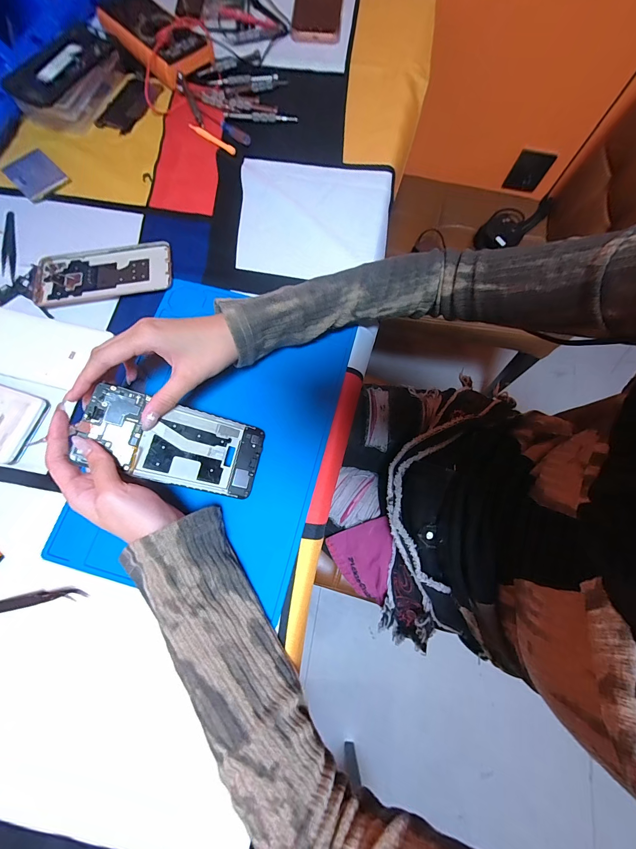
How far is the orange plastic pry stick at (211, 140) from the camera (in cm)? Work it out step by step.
Opposite edges: (188, 124), (235, 153)
Real span across the view ≈ 7.6 cm
Span in pixels = √((235 - 188)² + (153 - 124)²) = 55 px
Focal length ≈ 320 px
Distance from the camera = focal length · real span / span in pixels = 320 · 7.6 / 55 = 44.2 cm
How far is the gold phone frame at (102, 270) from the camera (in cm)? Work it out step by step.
Opposite edges: (32, 284), (171, 266)
Real span across the view ≈ 16.7 cm
Span in pixels = √((171 - 32)² + (284 - 266)²) = 140 px
Distance from the camera = focal length · real span / span in pixels = 320 · 16.7 / 140 = 38.2 cm
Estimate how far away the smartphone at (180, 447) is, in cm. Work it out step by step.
Opposite edges: (75, 424), (254, 478)
Real span across the view ≈ 17.1 cm
Span in pixels = √((254 - 75)² + (478 - 424)²) = 187 px
Distance from the camera = focal length · real span / span in pixels = 320 · 17.1 / 187 = 29.3 cm
